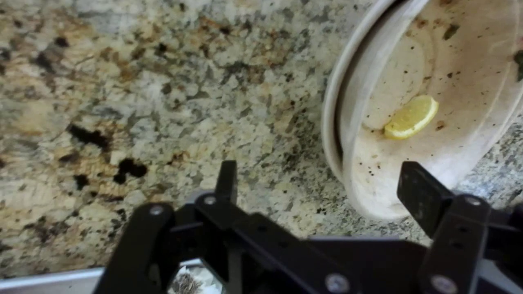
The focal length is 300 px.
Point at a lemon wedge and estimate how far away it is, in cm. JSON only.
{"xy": [412, 117], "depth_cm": 27.8}
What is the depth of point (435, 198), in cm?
12.8
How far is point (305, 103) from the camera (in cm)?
26.9
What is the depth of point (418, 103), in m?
0.280
